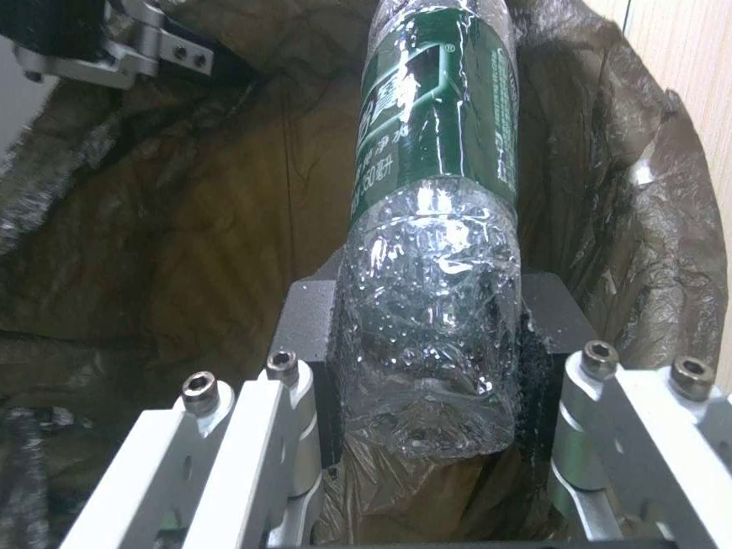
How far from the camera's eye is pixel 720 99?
719 mm

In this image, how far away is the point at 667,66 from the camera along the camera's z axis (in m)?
0.794

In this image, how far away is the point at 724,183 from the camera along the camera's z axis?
71.5cm

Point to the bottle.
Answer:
(435, 220)

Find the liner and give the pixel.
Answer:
(188,220)

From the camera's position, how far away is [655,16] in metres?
0.813

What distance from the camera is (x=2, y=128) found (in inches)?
54.51

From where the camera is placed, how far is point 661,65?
2.635 ft
